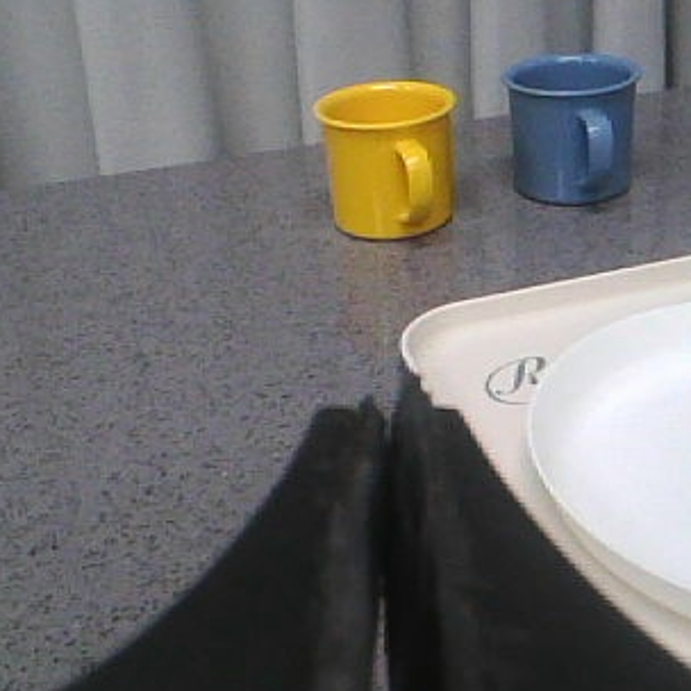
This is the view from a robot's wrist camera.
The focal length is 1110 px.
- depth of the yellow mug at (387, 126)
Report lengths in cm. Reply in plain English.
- The picture puts the yellow mug at (387, 126) at a depth of 57.6 centimetres.
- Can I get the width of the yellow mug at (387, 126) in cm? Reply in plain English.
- The estimated width of the yellow mug at (387, 126) is 6.8 centimetres.
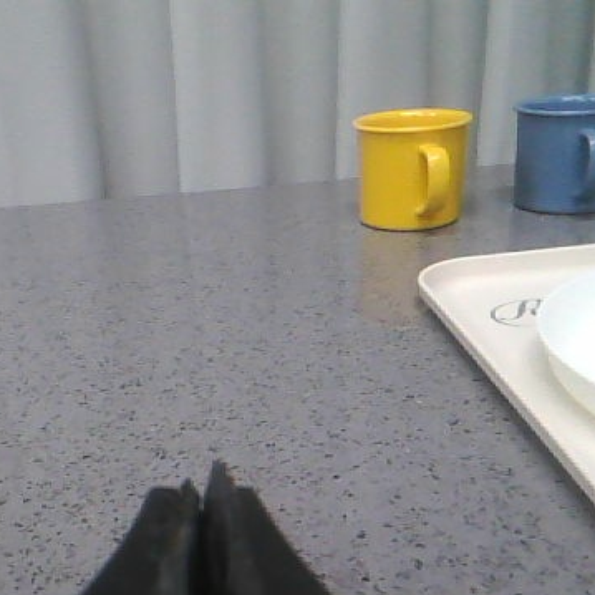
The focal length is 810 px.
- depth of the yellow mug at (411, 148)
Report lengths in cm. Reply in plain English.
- The picture puts the yellow mug at (411, 148) at a depth of 52.4 centimetres.
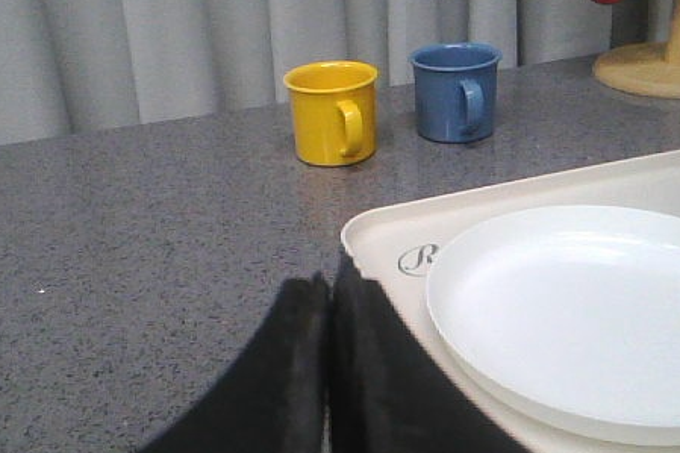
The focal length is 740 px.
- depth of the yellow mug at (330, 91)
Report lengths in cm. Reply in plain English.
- The picture puts the yellow mug at (330, 91) at a depth of 57.6 centimetres.
